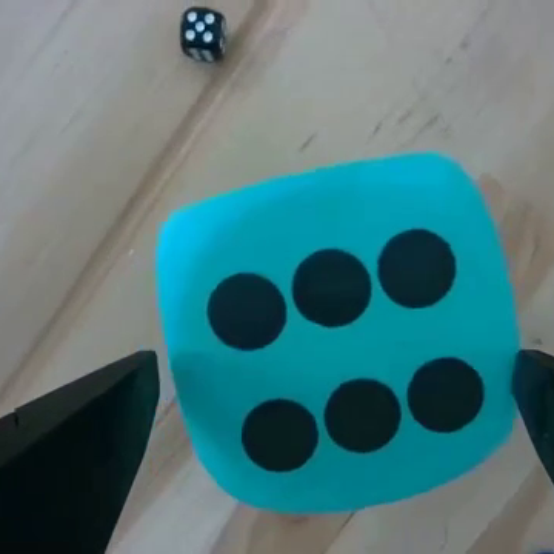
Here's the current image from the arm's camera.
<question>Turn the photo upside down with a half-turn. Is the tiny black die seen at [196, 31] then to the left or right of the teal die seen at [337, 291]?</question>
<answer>Right</answer>
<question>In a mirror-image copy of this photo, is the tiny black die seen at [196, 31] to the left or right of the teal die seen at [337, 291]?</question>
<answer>Right</answer>
